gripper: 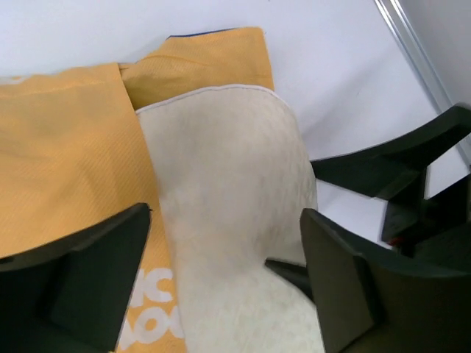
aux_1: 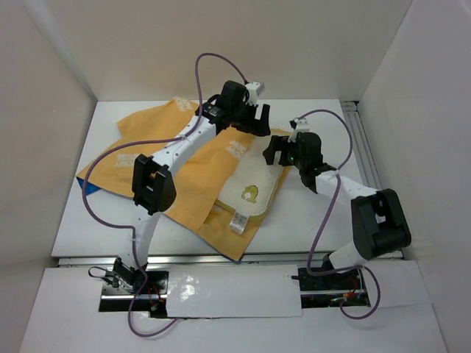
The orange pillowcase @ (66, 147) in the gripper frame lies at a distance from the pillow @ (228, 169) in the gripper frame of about 12.2 cm.
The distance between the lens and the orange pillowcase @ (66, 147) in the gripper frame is 21.1 cm.
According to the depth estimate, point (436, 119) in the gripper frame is 18.1 cm from the camera.
